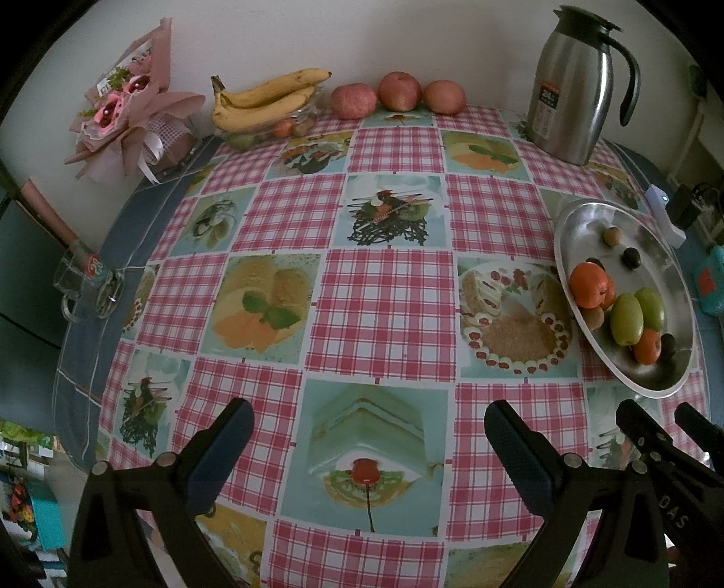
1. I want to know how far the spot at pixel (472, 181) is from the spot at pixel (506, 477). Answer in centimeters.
I get 30.9 cm.
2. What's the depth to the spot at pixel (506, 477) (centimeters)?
Approximately 16.1 cm.
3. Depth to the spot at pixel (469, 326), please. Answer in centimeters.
About 22.0 cm.
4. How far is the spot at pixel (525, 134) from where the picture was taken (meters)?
That's 0.333 m.
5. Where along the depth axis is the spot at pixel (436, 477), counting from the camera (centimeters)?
17.1 cm, roughly.
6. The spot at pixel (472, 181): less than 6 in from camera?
No.
